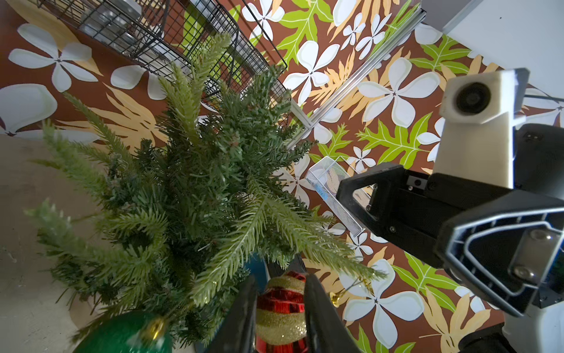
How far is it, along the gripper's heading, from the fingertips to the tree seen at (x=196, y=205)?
Something like 6.5 centimeters.
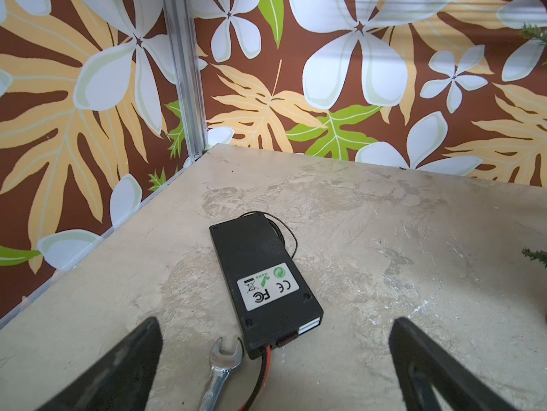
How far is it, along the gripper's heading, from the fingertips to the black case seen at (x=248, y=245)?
Something like 14.2 centimeters.
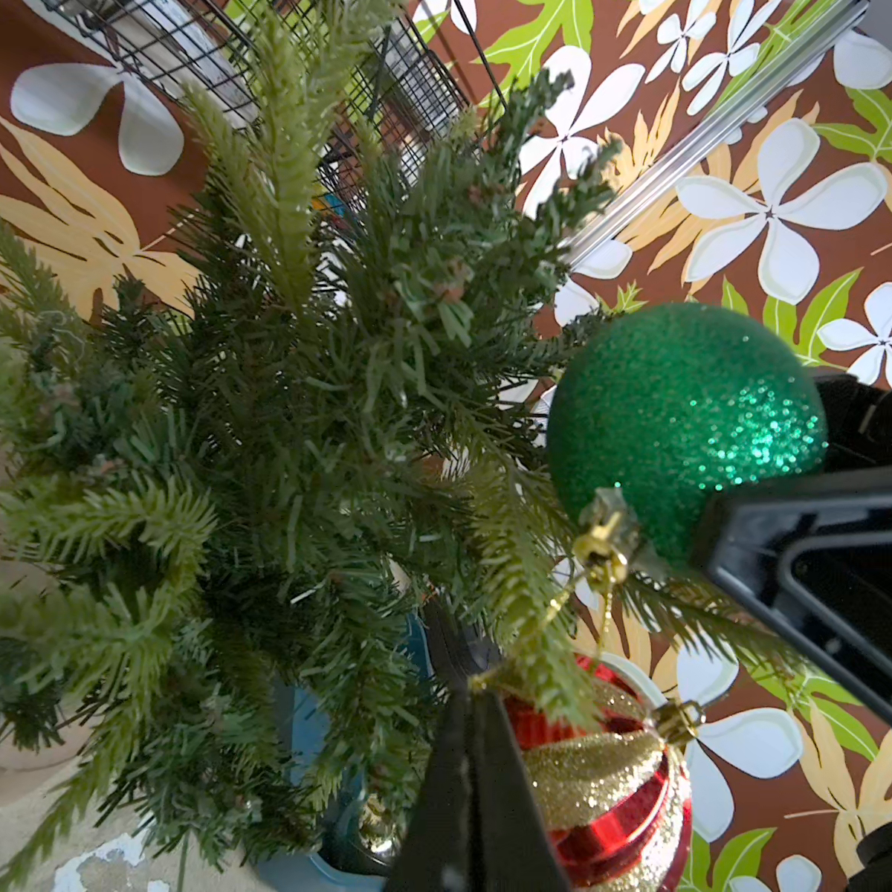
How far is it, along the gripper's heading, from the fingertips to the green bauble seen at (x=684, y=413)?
Something like 2.1 centimeters.
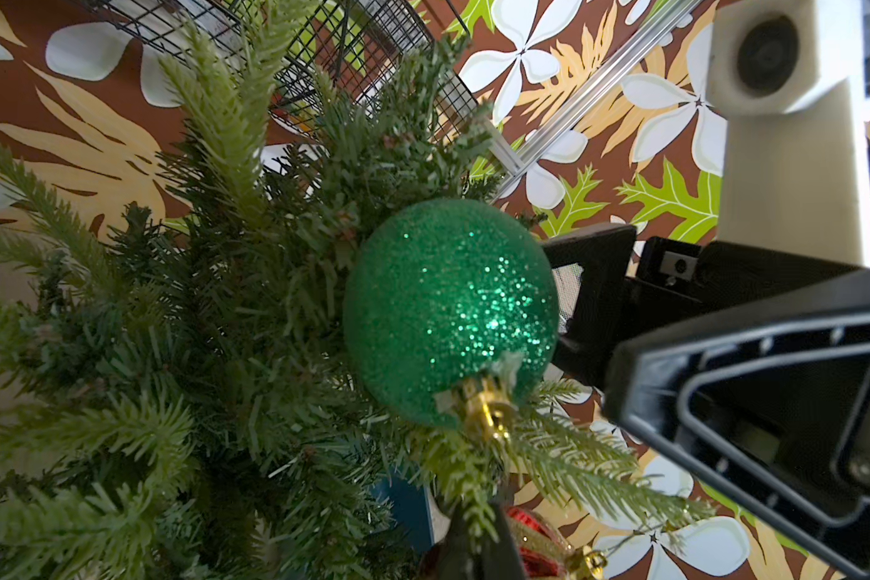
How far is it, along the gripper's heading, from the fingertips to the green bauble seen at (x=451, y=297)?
Something like 2.5 centimeters.
